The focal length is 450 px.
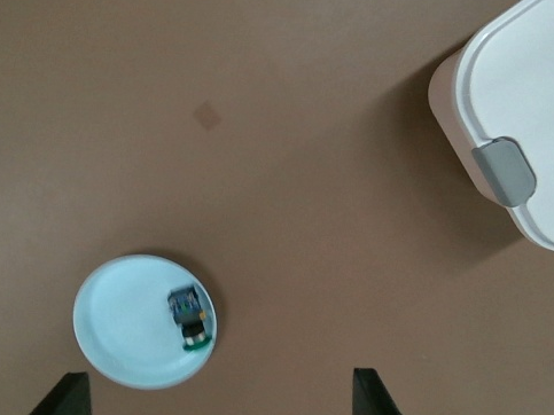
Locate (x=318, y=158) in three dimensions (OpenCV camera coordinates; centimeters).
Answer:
(5.0, -6.0, 55.2)

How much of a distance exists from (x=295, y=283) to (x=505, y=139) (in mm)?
300

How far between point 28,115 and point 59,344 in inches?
12.02

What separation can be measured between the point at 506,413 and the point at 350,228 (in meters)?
0.359

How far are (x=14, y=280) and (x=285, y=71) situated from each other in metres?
0.439

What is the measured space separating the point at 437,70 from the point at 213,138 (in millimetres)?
267

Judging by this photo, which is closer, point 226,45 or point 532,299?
point 226,45

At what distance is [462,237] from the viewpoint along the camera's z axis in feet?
1.913

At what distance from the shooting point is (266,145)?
0.545 meters

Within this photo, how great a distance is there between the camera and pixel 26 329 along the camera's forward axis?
0.578m

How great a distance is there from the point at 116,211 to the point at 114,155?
2.79 inches

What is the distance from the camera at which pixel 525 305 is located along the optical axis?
1.995ft

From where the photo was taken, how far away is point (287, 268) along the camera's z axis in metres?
0.579

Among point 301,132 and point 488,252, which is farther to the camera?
point 488,252

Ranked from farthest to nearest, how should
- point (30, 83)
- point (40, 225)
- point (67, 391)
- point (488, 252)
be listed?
point (488, 252) → point (40, 225) → point (30, 83) → point (67, 391)

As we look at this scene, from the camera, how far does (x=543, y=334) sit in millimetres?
618

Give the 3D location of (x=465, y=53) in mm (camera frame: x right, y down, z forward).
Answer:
(160, -132, 387)

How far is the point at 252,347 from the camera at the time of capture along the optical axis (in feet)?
1.968

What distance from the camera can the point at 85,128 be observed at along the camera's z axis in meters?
0.529

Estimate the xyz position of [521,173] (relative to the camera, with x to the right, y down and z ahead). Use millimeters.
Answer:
(218, -30, 408)

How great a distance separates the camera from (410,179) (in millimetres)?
564

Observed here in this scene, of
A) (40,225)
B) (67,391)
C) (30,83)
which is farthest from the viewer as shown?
(40,225)

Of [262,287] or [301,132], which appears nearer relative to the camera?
[301,132]
